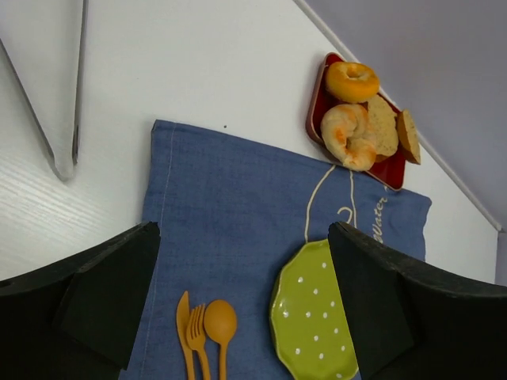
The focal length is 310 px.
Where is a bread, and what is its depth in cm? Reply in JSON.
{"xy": [405, 126], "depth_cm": 55.4}
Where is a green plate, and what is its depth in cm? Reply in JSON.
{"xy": [312, 340], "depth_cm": 40.6}
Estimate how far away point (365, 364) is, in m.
0.105
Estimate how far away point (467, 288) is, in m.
0.068
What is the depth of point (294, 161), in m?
0.440
